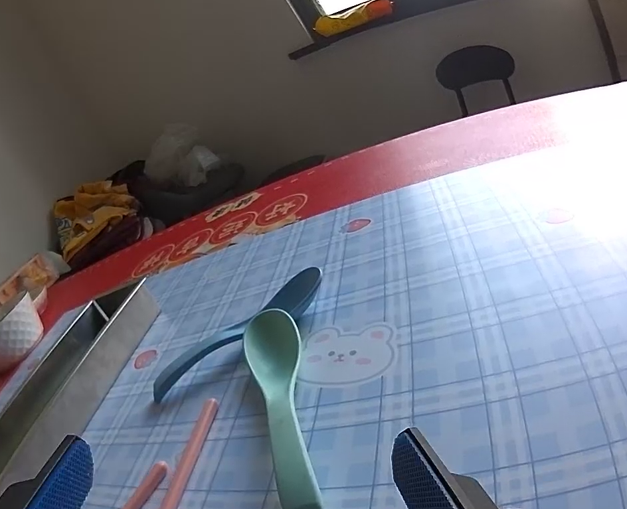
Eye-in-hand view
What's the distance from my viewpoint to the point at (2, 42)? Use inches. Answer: 39.6 in
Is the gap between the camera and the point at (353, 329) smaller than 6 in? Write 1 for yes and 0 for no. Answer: 0
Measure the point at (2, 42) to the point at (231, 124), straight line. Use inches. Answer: 35.7 in
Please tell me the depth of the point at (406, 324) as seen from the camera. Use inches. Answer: 9.1 in
